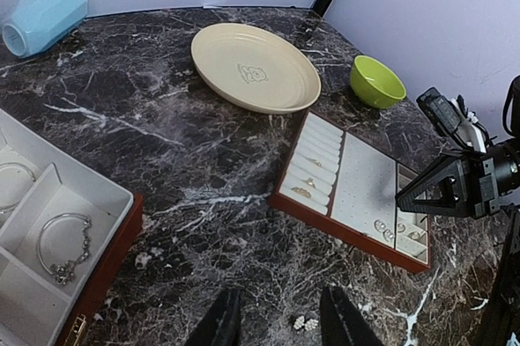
Q: Hey, is the green bowl at x=368, y=83 within 0.2 meters of your fingertips right now?
A: nope
Q: To aim straight at the cream plate at x=249, y=65, how far up or down in the gripper's frame should the gripper travel, in metres? Leave out the unit. Positive means up.
A: 0.010
Q: As viewed from the wrist camera, by how much is the blue cup at x=55, y=7 above or below the gripper's line, in metres? Leave out the unit. Positive means up.
A: 0.124
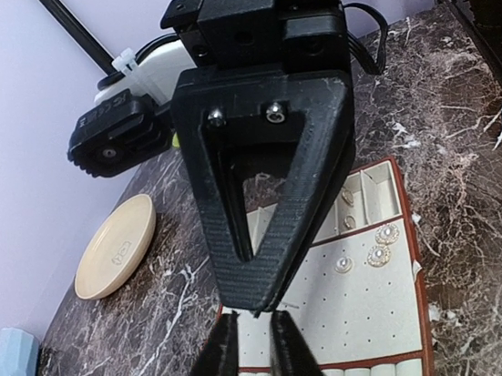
Q: Hey, is the plate at x=114, y=253 within 0.2 meters of your fingertips right now?
A: nope
